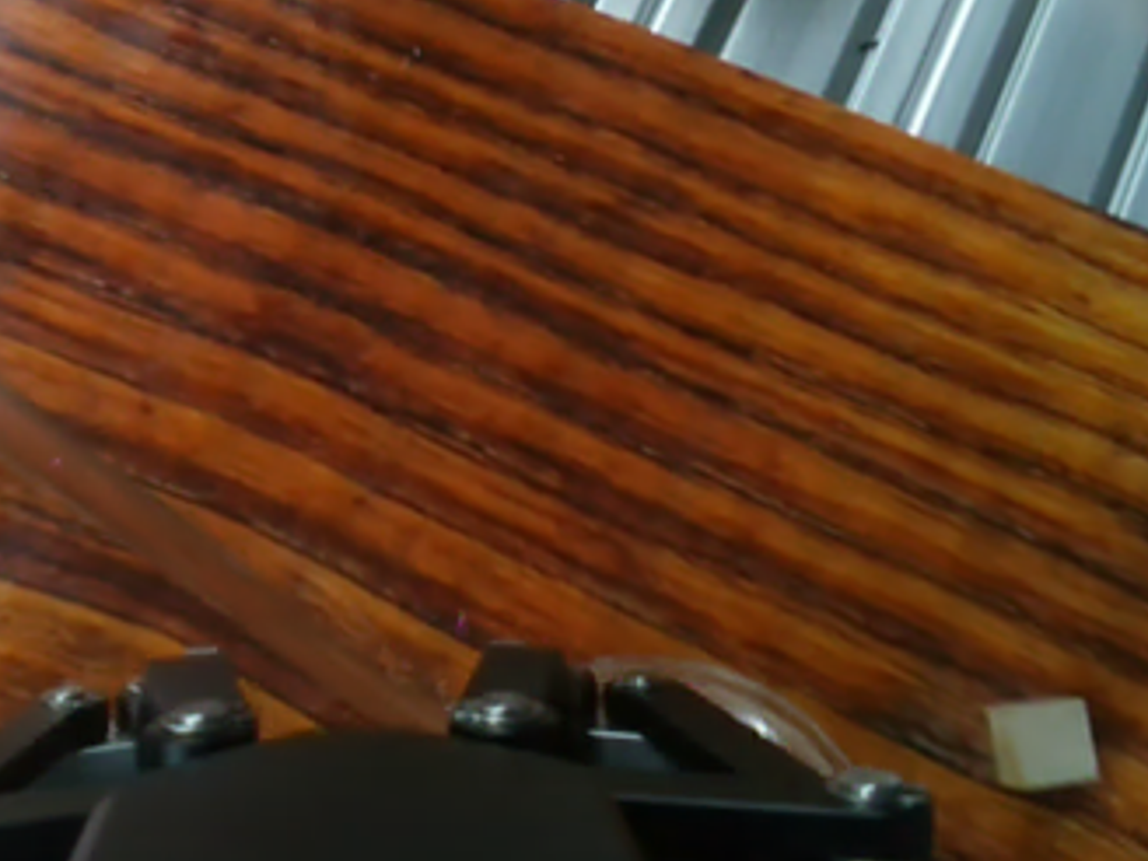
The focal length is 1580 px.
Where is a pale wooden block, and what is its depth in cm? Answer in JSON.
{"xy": [1044, 736], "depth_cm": 39.8}
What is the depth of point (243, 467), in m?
0.43
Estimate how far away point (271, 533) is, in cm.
42.9
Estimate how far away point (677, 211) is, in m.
0.45
